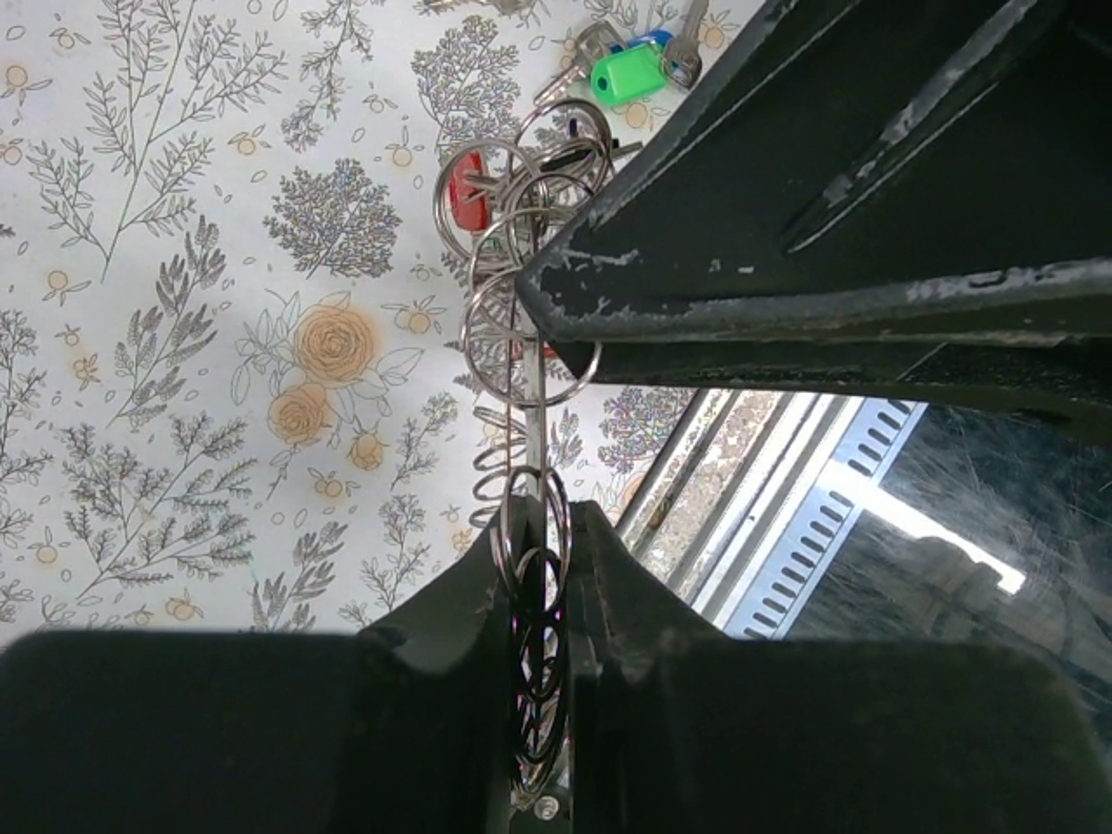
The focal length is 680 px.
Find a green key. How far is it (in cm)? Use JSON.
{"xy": [622, 77], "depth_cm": 33.0}
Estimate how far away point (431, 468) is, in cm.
36.0
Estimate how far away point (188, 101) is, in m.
0.309
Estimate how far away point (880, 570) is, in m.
0.424
